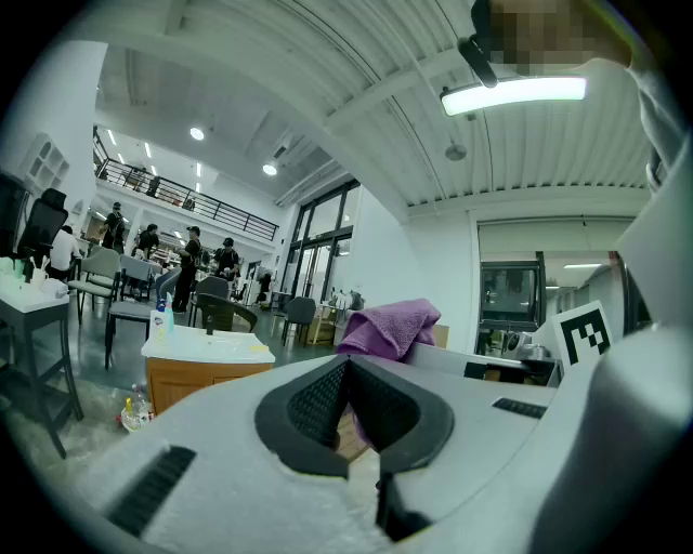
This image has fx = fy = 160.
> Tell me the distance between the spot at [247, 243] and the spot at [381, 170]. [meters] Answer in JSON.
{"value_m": 5.83}
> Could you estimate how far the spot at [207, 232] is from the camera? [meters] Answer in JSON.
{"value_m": 4.84}
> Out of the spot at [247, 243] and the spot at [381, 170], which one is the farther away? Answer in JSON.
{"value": "spot at [247, 243]"}
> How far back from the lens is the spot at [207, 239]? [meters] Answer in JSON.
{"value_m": 4.93}
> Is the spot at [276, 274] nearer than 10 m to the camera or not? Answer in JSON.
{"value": true}
